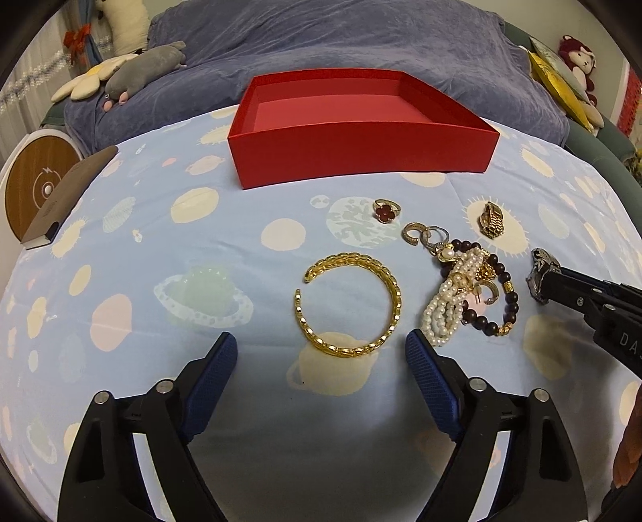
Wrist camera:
Query: What's the z-distance of the spot at 231,358 from the camera?
Result: 4.2in
Query: Along the viewing direction, how far away is the spot at 305,300?
Result: 5.3in
Query: The spot at 175,395 or the spot at 198,339, farther from camera?
Result: The spot at 198,339
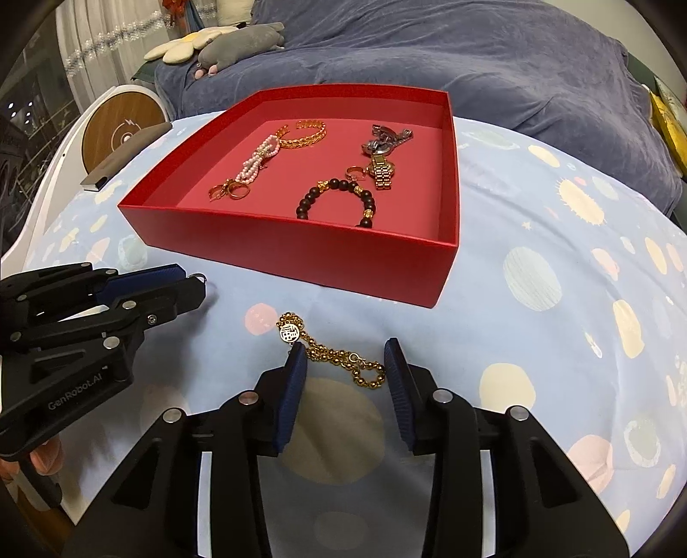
Query: What's the z-distance of the spot at 423,318 from the camera?
Result: 5.2in
Query: Along the viewing direction, how far away is the spot at 214,222?
Result: 5.0in
Query: The spot at 245,287 or the spot at 329,485, farther from camera?
Result: The spot at 245,287
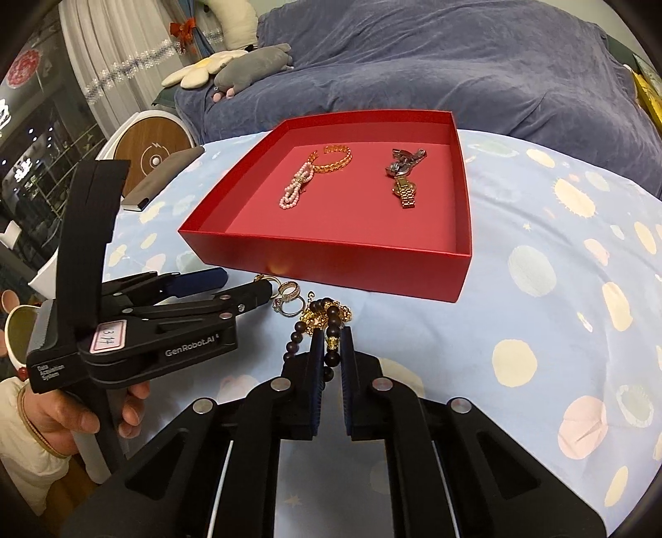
Query: What's the z-distance of the spot at 351,294 from the camera?
Result: 7.3in
Query: Along the viewing direction, how far away is the spot at 485,138?
Result: 11.1in
Query: The spot at 282,311 or the spot at 161,250, farther from camera?
Result: The spot at 161,250
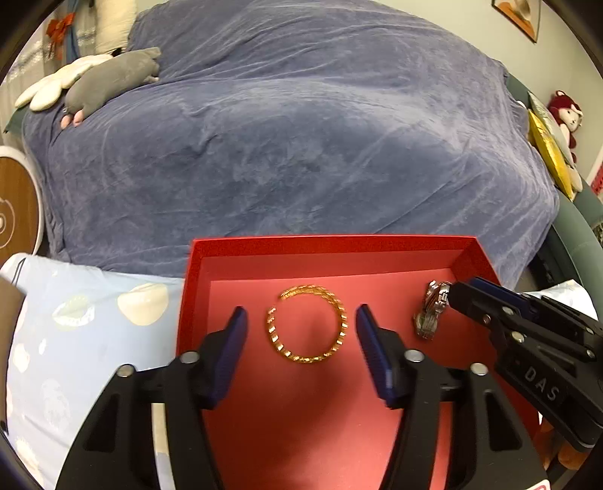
Query: What's the z-distance of the spot at 118,242 from the camera?
Result: 24.3in
Query: Along the viewing direction, how far away is the spot at 210,348?
Result: 3.2in
Query: The spot at 455,237 or the spot at 239,412, farther from camera?
Result: The spot at 455,237
